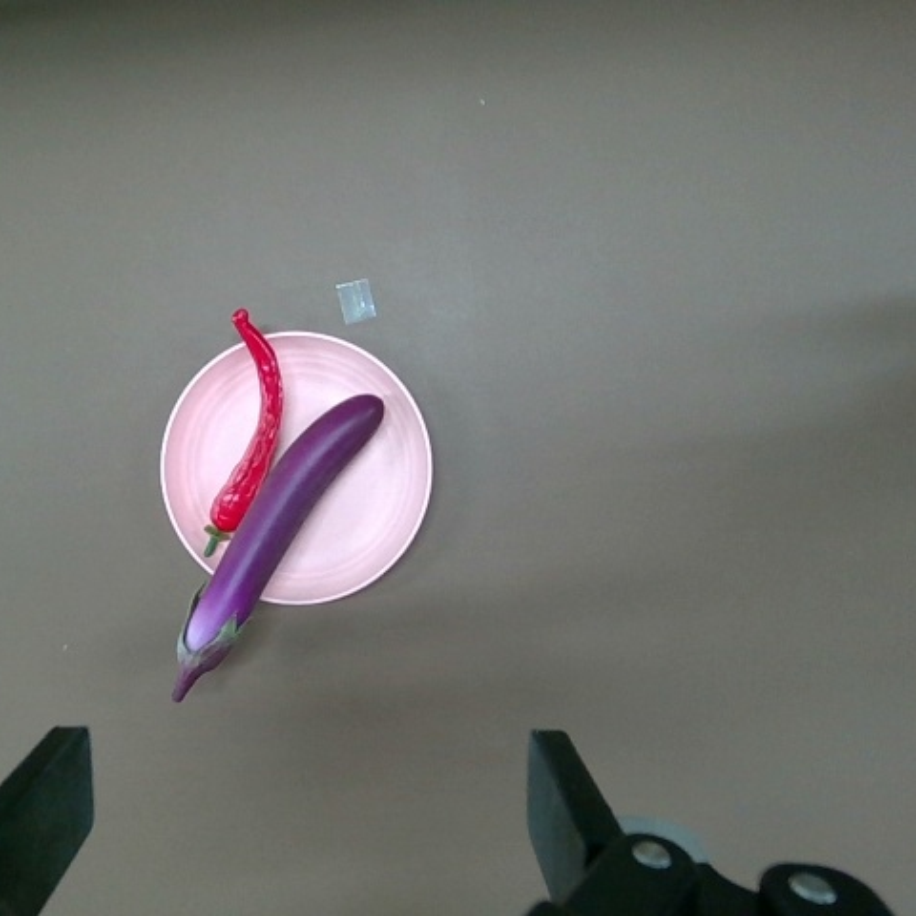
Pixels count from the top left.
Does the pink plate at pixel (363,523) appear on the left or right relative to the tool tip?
Right.
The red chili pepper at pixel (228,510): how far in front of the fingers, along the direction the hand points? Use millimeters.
373 mm in the pointing direction.
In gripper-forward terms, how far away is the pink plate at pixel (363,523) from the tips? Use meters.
Still 0.380 m.
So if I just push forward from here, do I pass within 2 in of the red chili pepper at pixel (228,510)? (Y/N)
N.
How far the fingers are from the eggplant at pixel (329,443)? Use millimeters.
Estimated at 362 mm.
